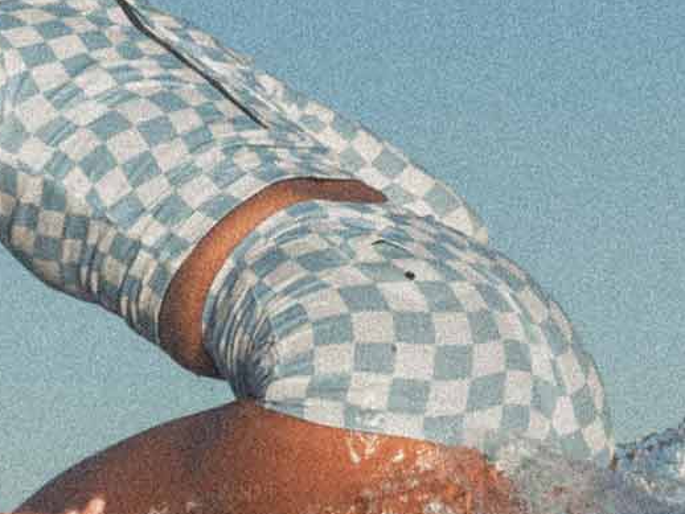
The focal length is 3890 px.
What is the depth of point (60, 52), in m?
3.874
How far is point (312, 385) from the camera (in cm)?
357.7
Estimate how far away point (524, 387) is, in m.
3.645
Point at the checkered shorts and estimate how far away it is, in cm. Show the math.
Position in the image: (400, 336)
Edge pixels: (216, 276), (606, 401)
Apparent size = √((606 - 216)² + (401 - 276)²) = 410 px
Physical size ≈ 38.2 cm
Depth = focal length × physical size / apparent size = 3890 × 38.2 / 410 = 362.4 cm
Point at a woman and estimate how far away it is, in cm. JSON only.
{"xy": [185, 268], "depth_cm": 375.5}
